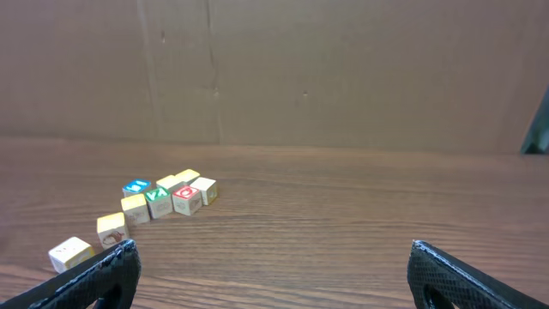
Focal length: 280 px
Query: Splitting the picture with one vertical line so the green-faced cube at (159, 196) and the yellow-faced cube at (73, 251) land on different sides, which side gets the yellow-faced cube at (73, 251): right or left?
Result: left
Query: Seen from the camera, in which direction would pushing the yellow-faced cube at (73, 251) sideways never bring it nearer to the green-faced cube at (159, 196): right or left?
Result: left
